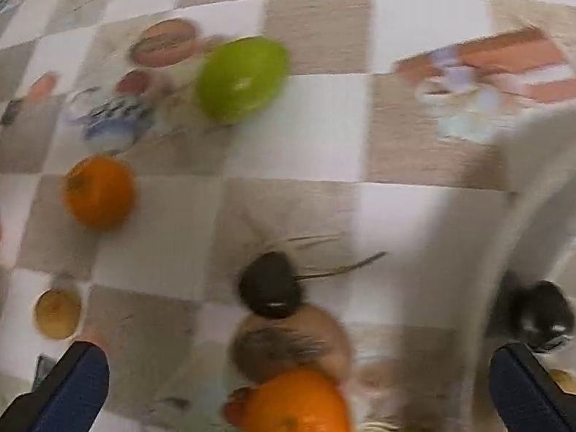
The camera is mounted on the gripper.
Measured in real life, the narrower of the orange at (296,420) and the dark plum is the dark plum.
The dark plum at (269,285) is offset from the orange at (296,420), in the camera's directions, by 0.4 inches left, 1.7 inches up and 1.4 inches forward.
